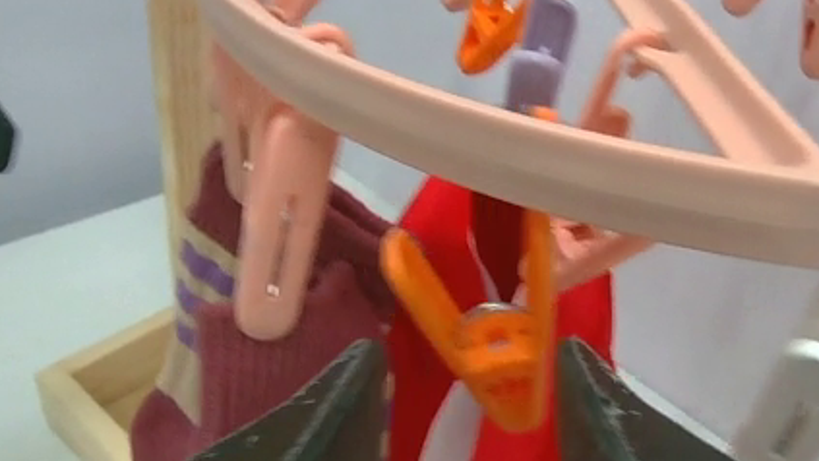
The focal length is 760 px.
Q1. What is the distance that the fingertips are from the orange peg at pixel (488, 339) (centimeters)?
A1. Around 1.6cm to the orange peg at pixel (488, 339).

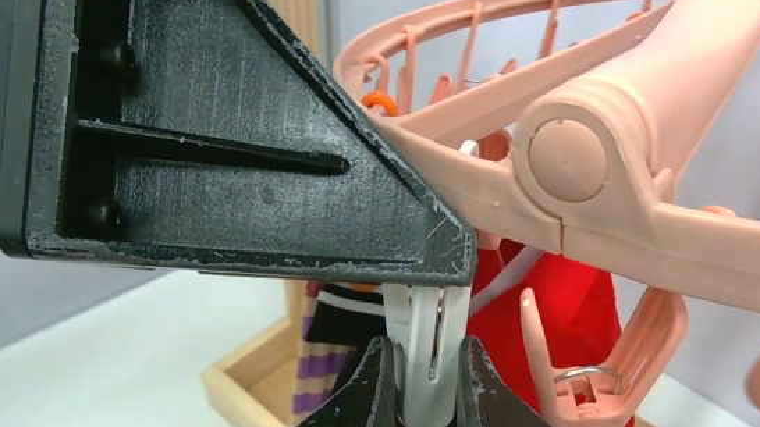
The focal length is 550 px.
Q2. What is the distance that the fingertips are from the smooth white peg at pixel (418, 308) (centimeters)?
A2. Around 3.2cm to the smooth white peg at pixel (418, 308).

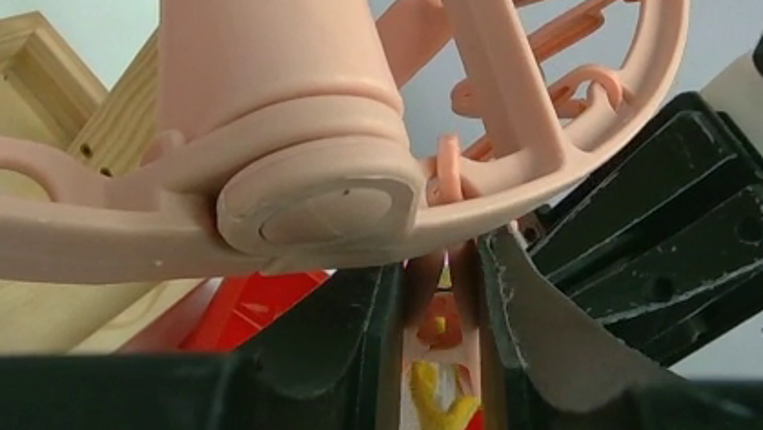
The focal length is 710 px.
Q3. What is the distance that the fingertips are from the hub at pixel (323, 206) (centimeters)?
A3. Around 6.7cm to the hub at pixel (323, 206).

